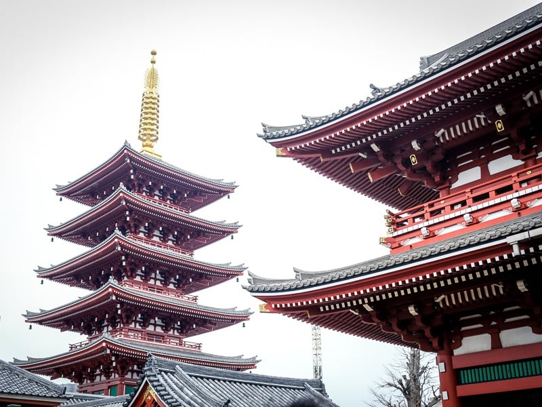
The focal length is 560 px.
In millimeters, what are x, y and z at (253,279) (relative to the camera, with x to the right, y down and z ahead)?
(-443, 1930, 14276)

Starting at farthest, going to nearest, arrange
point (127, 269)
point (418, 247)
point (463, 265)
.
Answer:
point (127, 269) > point (418, 247) > point (463, 265)

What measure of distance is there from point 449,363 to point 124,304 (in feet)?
72.5

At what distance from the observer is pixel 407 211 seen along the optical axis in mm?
13260

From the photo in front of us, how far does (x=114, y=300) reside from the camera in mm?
29938

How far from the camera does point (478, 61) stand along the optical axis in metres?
11.2

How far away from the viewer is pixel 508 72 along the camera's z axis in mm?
11318

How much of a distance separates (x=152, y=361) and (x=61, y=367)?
21.2 metres

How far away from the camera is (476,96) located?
12.0 m

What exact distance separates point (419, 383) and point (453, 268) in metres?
21.1

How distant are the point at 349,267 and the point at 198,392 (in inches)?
186

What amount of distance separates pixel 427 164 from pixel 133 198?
21.5 metres

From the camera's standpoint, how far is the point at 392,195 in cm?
1628

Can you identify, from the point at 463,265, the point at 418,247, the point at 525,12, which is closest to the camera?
the point at 463,265

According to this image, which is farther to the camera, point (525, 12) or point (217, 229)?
point (217, 229)

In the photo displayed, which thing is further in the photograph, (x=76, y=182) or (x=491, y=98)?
(x=76, y=182)

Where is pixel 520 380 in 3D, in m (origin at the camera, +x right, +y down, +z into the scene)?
(4.97, 3.53, 11.23)

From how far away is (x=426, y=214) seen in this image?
42.4 feet

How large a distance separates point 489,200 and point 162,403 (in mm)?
8438

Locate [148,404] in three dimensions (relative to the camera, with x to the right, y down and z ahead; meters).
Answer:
(-2.93, 4.81, 13.35)

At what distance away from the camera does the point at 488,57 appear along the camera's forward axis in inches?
439

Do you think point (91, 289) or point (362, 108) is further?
point (91, 289)

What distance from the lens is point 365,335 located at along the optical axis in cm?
1610
